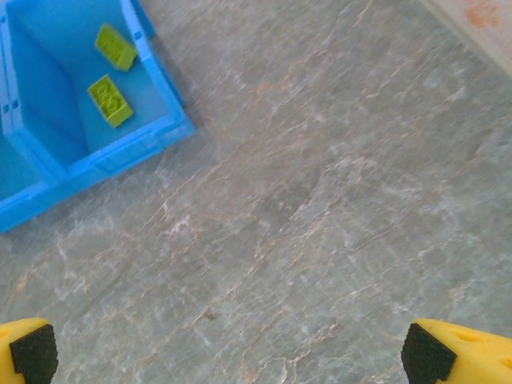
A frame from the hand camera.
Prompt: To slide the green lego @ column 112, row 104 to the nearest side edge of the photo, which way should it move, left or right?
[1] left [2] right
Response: [1] left

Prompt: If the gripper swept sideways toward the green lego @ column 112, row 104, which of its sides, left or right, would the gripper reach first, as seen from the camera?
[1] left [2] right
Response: [2] right

